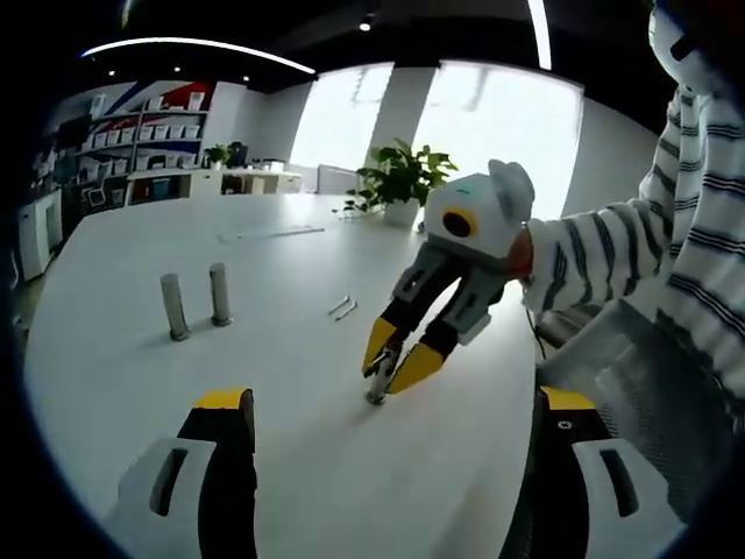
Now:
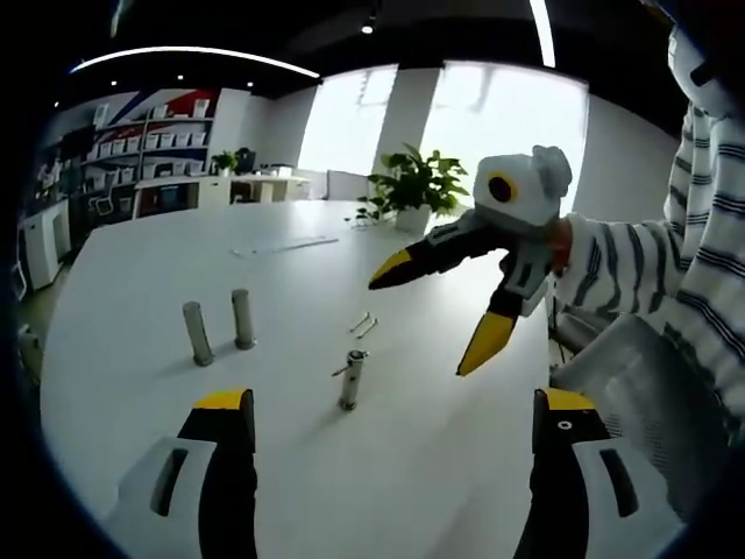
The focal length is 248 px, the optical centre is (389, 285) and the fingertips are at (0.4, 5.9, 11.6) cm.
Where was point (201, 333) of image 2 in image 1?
[178, 309]
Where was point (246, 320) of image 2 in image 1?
[222, 297]
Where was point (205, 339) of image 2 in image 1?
[182, 315]
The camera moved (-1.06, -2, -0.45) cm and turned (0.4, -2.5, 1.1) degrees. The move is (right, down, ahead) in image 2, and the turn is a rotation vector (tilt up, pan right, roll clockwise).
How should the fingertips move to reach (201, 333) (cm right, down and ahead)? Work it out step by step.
Match in image 1: (178, 309)
Lens distortion: too large to triangulate
Depth by eye ≈ 18.3 cm
Right of the camera ≈ -18.0 cm
Down from the camera ≈ 4.6 cm
Offset = (right, down, depth) − fingertips = (-18.0, 4.6, 18.3) − (0.4, 5.9, 11.6) = (-18.4, -1.3, 6.7) cm
Would the fingertips close on that exact spot? no
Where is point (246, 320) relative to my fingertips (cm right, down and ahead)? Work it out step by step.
Match in image 1: (222, 297)
Lens distortion: too large to triangulate
Depth by eye ≈ 22.4 cm
Right of the camera ≈ -14.8 cm
Down from the camera ≈ 3.7 cm
Offset = (right, down, depth) − fingertips = (-14.8, 3.7, 22.4) − (0.4, 5.9, 11.6) = (-15.2, -2.2, 10.8) cm
Would the fingertips close on that exact spot? no
